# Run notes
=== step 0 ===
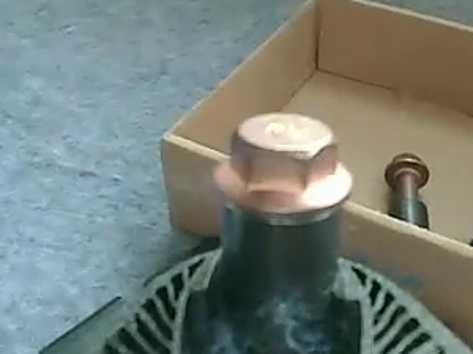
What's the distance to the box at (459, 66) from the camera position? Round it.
The box at (459, 66) sits about 36 cm away.
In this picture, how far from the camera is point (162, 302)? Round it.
Maybe 11 cm.
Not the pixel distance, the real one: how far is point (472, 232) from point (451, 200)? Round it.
Roughly 2 cm.
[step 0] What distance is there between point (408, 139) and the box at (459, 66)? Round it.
Roughly 5 cm.
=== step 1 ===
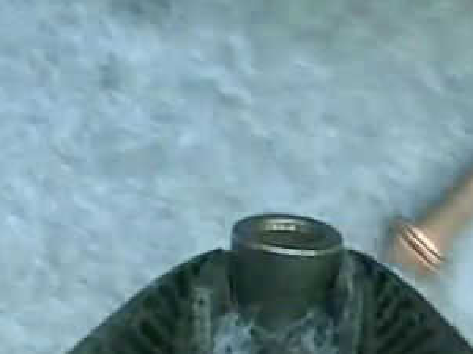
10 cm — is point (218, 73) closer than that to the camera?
no
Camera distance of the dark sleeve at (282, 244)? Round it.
The dark sleeve at (282, 244) sits about 11 cm away.
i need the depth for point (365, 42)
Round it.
Estimated at 18 cm.
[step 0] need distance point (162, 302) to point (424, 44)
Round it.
Close to 29 cm.
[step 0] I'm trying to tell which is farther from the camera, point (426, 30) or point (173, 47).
Point (173, 47) is deeper.
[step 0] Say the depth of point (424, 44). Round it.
Close to 36 cm.
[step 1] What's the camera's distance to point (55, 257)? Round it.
21 cm, roughly.
